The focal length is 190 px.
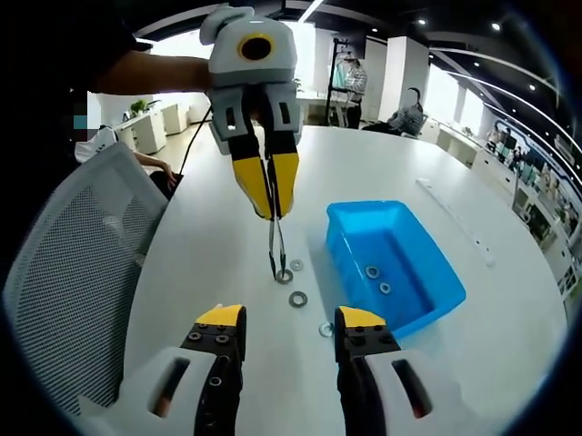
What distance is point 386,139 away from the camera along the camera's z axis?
700 millimetres

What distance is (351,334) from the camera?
0.074 meters

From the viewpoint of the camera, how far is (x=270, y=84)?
144 mm

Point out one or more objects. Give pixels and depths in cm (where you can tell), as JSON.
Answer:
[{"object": "contacted washer", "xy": [284, 275], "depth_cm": 21.0}, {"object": "outer washer", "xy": [326, 330], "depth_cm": 16.6}, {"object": "mesh chair", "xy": [83, 273]}]

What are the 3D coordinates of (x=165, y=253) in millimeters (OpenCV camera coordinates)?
(-176, 44, 220)

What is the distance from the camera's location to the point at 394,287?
0.199 m

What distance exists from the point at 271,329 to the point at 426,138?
11.187 feet

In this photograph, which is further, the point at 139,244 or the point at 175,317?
the point at 139,244

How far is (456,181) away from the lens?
1.556 ft

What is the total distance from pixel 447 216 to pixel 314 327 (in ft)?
1.208

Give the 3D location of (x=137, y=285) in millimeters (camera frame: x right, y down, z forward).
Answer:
(-198, 82, 176)

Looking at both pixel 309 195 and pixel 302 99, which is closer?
pixel 309 195

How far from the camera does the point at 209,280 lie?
200mm

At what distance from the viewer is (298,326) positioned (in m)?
0.168

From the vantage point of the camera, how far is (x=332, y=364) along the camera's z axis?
0.138m

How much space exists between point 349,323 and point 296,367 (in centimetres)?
9.8

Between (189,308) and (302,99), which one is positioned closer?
(189,308)

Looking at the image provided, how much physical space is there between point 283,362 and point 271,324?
4.1 cm
